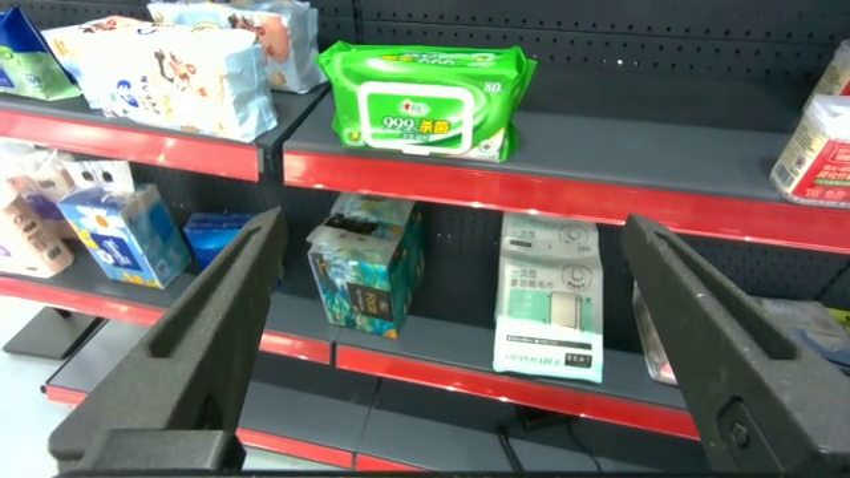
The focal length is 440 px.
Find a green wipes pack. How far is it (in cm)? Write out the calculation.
Location: (424, 98)
Edges: (334, 101), (519, 104)
Size in pixels = sqrt((519 - 334)**2 + (104 - 101)**2) = 185 px
True size ~ 18.1 cm
Depth = focal length * true size / size in pixels = 440 * 18.1 / 185 = 43.0 cm
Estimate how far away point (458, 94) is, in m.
0.412
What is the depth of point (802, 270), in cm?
77.0
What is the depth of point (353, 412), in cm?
97.4
